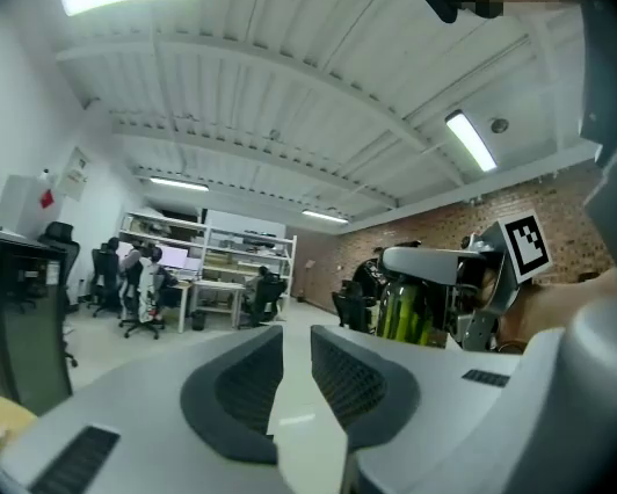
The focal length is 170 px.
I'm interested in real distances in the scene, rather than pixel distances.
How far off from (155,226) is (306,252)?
6.776m

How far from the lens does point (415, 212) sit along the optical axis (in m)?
4.580

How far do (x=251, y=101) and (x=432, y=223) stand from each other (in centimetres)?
493.5

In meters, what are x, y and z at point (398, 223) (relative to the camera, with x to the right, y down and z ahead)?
(2.851, -0.727, 5.179)

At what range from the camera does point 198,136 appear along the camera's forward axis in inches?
116.73

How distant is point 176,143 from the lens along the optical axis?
9.179 feet

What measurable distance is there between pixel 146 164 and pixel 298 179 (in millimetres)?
4843

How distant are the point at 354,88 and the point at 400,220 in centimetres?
417.7

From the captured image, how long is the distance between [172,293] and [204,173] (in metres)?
3.702

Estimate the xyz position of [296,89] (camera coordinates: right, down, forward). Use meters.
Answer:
(-0.162, -2.313, 2.006)

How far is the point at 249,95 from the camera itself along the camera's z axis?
6.893 ft

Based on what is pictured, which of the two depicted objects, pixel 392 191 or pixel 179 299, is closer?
pixel 179 299

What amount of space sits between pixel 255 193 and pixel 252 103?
3726 mm

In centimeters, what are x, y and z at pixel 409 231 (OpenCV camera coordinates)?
(298.4, -43.0, 474.1)

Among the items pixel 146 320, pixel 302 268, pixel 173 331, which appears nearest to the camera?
pixel 146 320

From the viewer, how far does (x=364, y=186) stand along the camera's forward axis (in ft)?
14.765

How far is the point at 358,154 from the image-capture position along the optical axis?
340.9cm

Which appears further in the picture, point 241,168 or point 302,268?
point 302,268

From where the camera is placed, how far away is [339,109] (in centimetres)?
230.8

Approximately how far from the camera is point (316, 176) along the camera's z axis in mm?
4112

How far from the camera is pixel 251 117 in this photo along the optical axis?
2.569 meters

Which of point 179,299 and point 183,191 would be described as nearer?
point 179,299

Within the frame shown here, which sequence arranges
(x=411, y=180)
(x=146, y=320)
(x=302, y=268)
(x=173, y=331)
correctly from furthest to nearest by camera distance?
(x=302, y=268) > (x=411, y=180) > (x=173, y=331) > (x=146, y=320)
